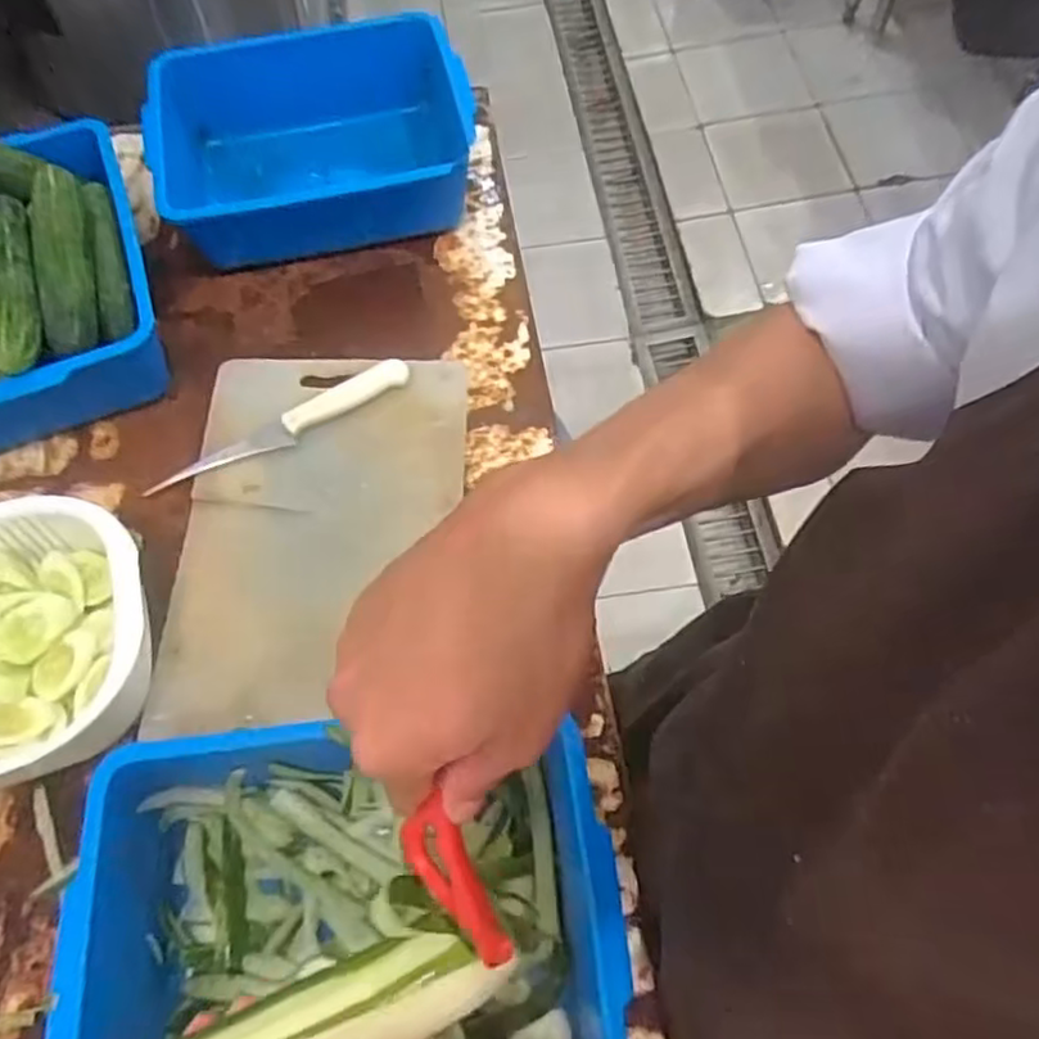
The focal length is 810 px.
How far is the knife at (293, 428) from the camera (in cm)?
69.8
